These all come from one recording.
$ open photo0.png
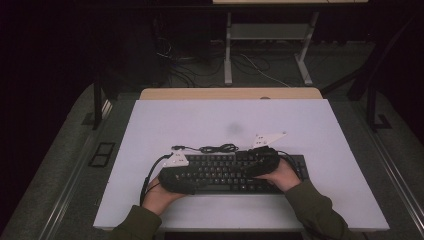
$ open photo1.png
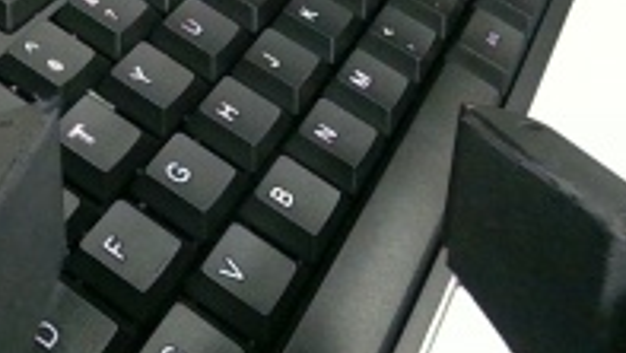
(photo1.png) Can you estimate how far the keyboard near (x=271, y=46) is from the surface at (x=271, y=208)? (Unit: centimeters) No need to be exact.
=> approx 4 cm
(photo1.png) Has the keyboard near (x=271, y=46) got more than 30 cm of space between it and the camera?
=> no
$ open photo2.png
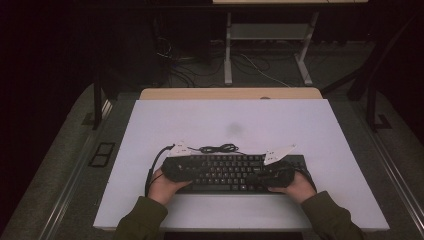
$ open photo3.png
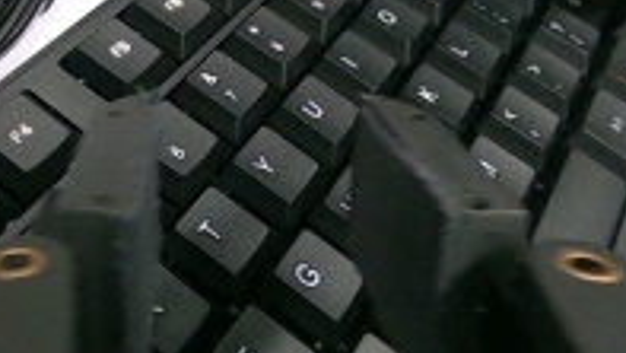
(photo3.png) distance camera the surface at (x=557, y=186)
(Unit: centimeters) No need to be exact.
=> That's 16 cm.
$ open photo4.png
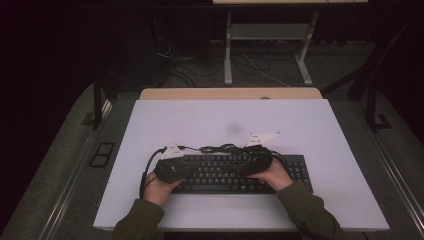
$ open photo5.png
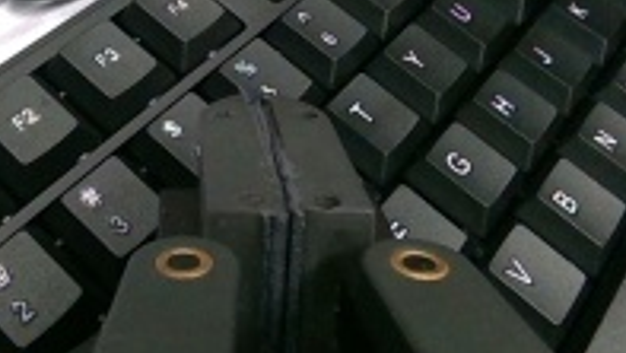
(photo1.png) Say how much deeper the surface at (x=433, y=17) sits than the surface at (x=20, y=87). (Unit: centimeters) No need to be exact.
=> The gap is 5 cm.
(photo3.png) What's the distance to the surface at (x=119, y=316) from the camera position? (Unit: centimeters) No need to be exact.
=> Close to 7 cm.
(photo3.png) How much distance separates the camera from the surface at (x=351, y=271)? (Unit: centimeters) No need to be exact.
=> The surface at (x=351, y=271) sits about 13 cm away.
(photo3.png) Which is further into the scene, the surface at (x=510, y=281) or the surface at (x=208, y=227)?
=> The surface at (x=208, y=227).
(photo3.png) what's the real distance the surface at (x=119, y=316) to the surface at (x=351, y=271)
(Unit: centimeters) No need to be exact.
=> That's roughly 7 cm.
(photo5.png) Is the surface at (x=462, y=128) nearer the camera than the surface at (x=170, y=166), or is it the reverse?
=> The surface at (x=170, y=166) is closer.
